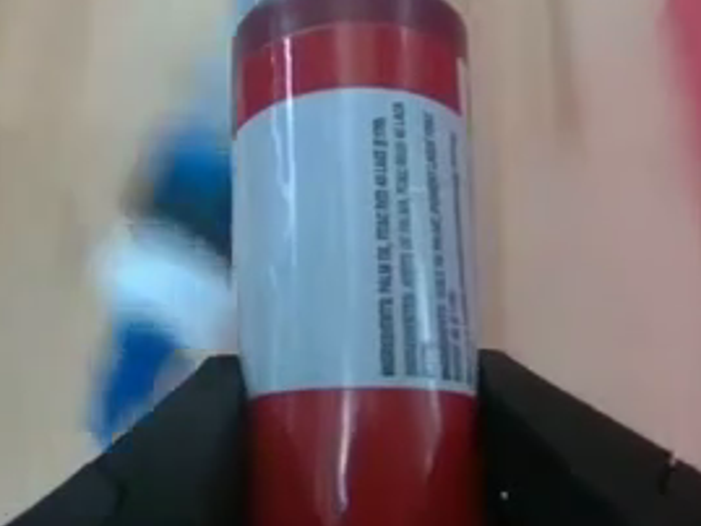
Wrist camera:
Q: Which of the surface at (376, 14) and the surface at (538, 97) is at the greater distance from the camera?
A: the surface at (538, 97)
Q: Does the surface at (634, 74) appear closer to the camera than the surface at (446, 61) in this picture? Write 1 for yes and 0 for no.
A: 0
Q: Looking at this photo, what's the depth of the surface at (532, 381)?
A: approx. 99 mm
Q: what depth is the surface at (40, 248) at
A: approx. 190 mm
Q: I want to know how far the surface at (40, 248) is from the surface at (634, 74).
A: approx. 150 mm
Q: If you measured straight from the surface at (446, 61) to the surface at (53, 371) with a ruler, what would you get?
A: approx. 113 mm
